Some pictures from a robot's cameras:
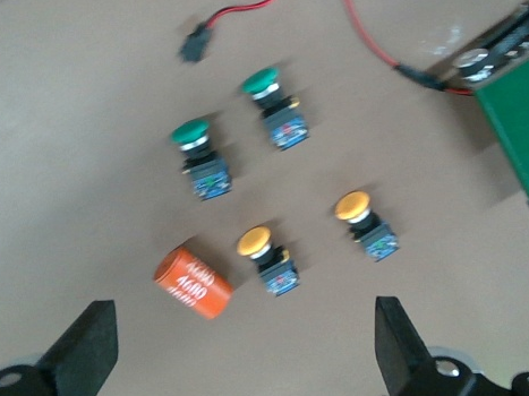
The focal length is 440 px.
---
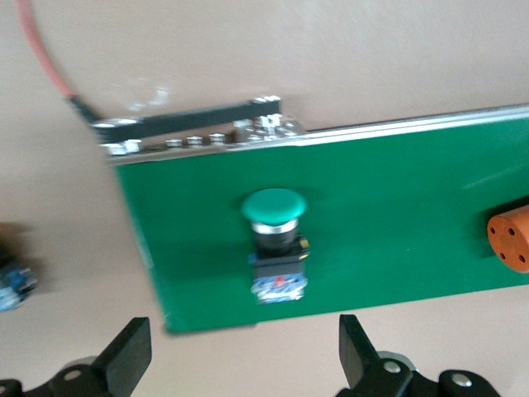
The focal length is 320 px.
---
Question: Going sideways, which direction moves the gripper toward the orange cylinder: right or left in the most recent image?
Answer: right

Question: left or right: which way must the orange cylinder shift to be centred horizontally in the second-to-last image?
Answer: right

